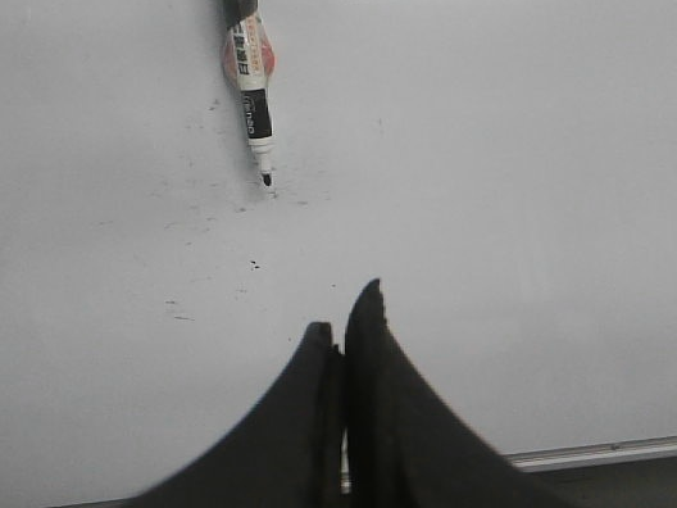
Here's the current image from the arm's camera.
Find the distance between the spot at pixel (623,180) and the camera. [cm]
41.1 centimeters
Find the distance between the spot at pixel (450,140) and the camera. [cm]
39.6 centimeters
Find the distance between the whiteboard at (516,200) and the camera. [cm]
41.3 centimeters
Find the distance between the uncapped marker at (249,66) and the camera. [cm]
34.8 centimeters
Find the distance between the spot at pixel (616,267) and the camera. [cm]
43.3 centimeters
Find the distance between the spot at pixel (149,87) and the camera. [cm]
37.3 centimeters
